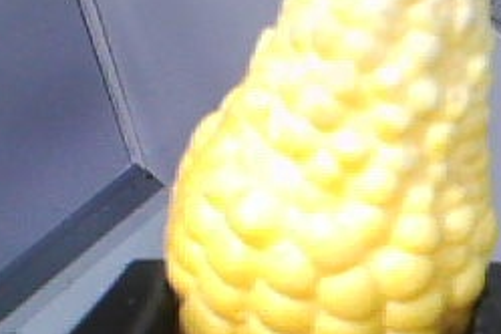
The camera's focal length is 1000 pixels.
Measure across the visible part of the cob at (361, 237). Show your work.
Real size ≈ 3.5 cm
Opposite edges: (170, 222), (490, 248)
Size in the image = sqrt((490 - 170)^2 + (248 - 222)^2) = 321 px
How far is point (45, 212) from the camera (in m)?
1.33
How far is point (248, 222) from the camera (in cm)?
10.0
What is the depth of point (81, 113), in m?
1.25
